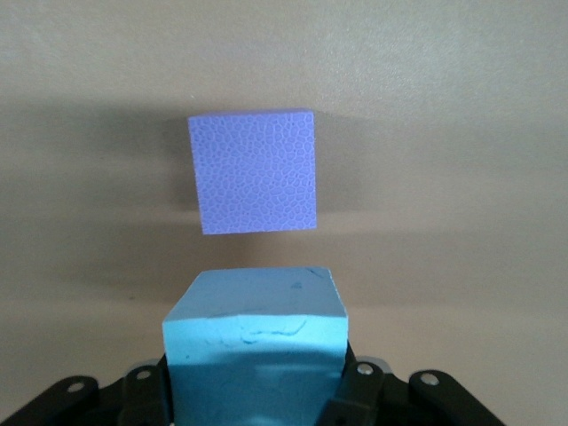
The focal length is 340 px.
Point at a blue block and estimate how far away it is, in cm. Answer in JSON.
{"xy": [255, 337], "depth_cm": 11.0}
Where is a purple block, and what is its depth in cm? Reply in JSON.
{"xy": [253, 155], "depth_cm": 16.3}
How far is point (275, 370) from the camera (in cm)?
11.3
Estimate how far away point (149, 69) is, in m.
0.202
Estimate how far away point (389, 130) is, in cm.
21.9
